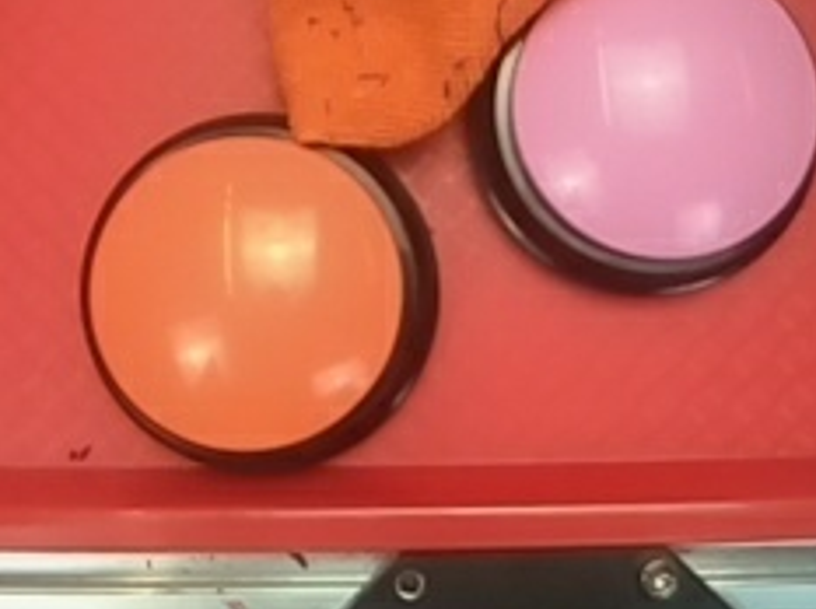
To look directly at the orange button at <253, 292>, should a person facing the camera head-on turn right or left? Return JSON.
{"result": "right"}

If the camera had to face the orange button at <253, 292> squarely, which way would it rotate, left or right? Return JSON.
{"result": "left"}

